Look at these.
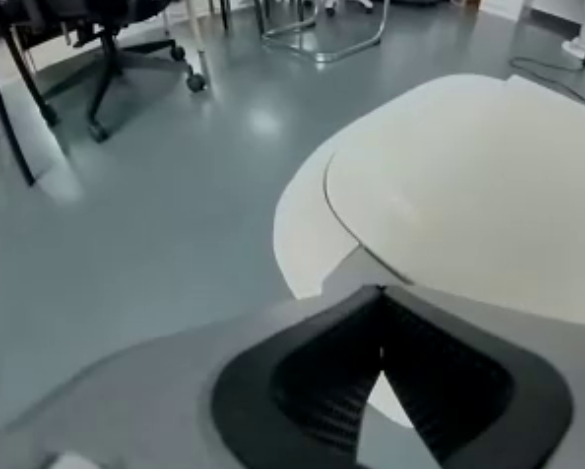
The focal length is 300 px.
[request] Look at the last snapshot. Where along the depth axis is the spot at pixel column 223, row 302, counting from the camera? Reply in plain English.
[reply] Maybe 0.59 meters.
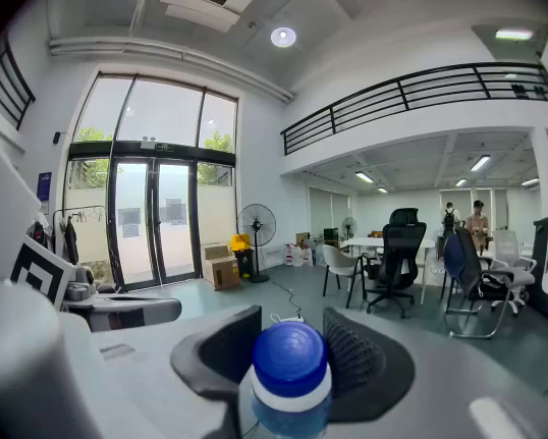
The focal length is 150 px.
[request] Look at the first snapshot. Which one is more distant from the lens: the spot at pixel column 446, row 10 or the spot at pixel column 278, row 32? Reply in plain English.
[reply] It's the spot at pixel column 446, row 10.
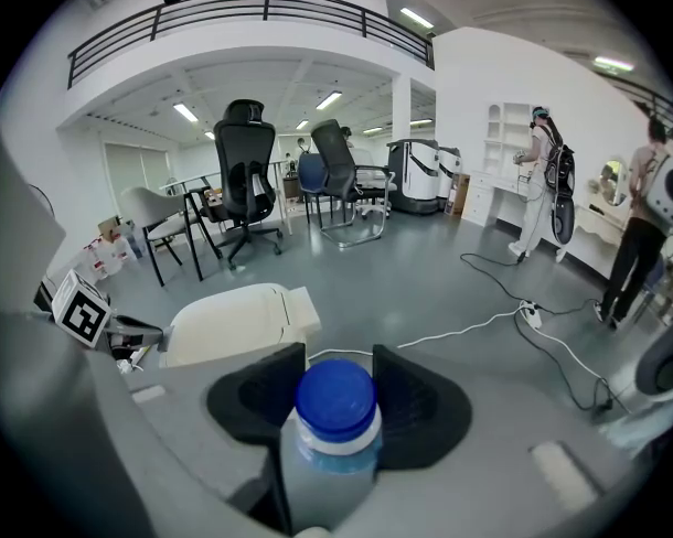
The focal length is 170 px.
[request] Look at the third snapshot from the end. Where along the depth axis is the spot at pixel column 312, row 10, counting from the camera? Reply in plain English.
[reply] 1.68 meters, roughly.
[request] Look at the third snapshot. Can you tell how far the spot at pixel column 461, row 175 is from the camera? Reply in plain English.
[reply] Its depth is about 1.93 meters.
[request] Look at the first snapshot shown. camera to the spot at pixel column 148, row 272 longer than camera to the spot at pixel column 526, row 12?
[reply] no
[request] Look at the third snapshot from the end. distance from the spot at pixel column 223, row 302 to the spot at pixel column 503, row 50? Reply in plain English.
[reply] Straight line: 1.91 meters.
